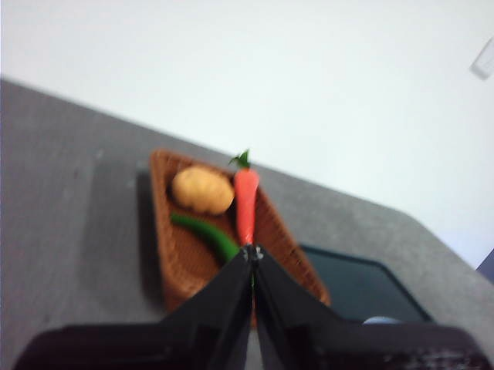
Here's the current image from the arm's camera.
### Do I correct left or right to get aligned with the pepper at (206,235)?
Left

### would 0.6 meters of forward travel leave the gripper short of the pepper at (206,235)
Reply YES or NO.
NO

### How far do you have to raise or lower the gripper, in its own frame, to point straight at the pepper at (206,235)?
Down 0.146 meters

